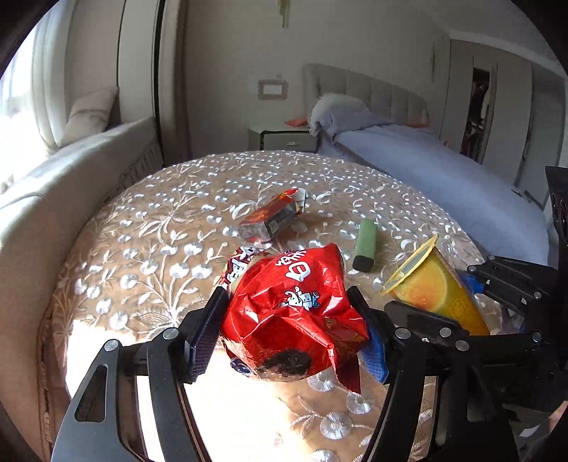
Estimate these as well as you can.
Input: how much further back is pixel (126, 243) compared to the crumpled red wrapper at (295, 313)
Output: approximately 0.2 m
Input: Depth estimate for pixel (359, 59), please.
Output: approximately 1.6 m
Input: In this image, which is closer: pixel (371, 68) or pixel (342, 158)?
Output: pixel (342, 158)
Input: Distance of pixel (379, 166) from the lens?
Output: approximately 1.1 m
